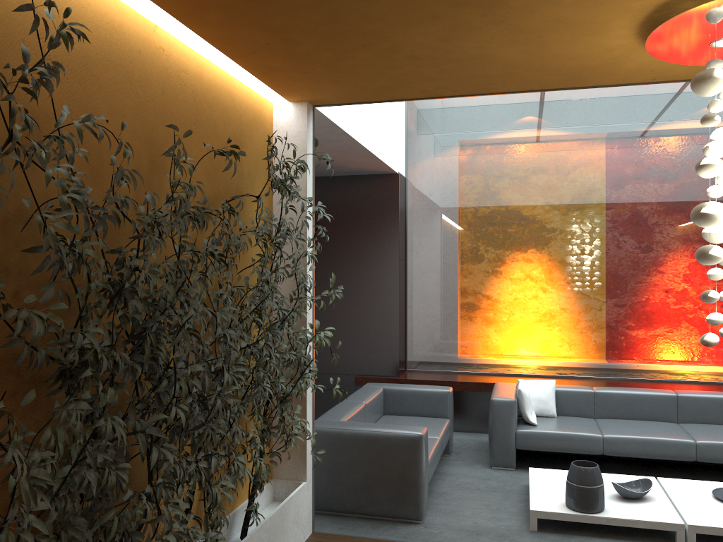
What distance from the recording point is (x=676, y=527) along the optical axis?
4.19 metres

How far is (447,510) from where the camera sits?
4.81 metres

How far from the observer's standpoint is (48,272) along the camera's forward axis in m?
2.29

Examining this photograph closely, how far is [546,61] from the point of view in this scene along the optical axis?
3.48 metres

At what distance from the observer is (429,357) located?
7.75 metres

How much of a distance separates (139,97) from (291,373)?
6.04 feet

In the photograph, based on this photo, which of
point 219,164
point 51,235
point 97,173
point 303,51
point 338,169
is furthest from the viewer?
point 338,169

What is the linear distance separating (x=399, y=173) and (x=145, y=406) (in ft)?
17.9

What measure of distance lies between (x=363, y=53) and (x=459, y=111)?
179 inches

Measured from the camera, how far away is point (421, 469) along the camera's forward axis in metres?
4.54

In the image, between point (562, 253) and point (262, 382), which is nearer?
point (262, 382)

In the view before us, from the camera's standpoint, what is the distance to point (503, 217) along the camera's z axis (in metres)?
7.53

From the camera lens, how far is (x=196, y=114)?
3327mm

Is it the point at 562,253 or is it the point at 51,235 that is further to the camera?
the point at 562,253

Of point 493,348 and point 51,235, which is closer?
point 51,235

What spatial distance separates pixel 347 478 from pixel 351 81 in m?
2.82

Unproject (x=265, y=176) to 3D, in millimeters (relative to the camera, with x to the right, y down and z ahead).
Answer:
(-645, -635, 4220)

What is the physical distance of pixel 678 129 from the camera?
23.1ft

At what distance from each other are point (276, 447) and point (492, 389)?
337 cm

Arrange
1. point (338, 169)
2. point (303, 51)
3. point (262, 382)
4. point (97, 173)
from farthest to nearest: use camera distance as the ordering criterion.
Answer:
1. point (338, 169)
2. point (303, 51)
3. point (262, 382)
4. point (97, 173)

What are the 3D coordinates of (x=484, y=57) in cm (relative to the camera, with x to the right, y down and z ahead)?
(67, -116, 341)

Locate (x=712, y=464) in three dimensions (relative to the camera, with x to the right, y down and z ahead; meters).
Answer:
(3.35, 1.85, 5.97)

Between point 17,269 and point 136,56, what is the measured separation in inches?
46.4
